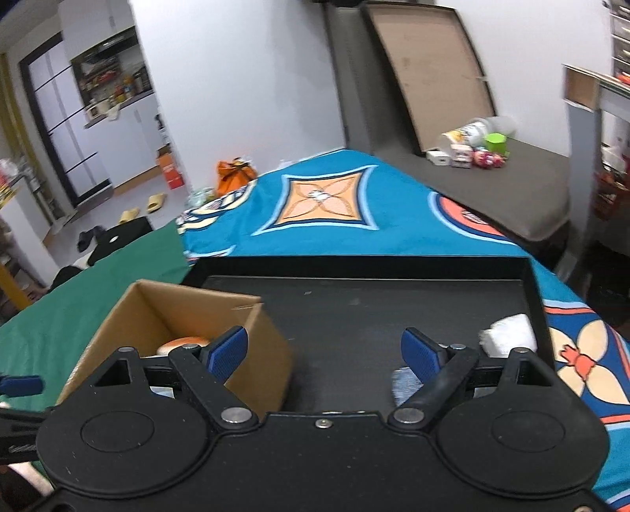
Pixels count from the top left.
I want the one farther from the camera, the point at (322,144) or the point at (101,175).
Answer:
The point at (101,175)
For this image, determine the depth of the point at (332,83). A rough figure will do.
Answer:
1407 mm
How far does the point at (426,120) lie from the point of view of this shot? A rough figure will do.
Answer:
608 mm
Depth to the point at (451,285), please. A rough figure will do.
Answer:
291 mm
What's the difference between how far the point at (374,125) is and how far the point at (379,265) is from the camera? A rough figure will do.
Answer:
321 mm
how far is the point at (379,265) from the point at (101,175) in real life
A rough figure will do.
Answer:
3291 mm
What's the length of the vector from the point at (426,120) to the point at (451,285)? A rough figure will do.
Answer:
487 mm
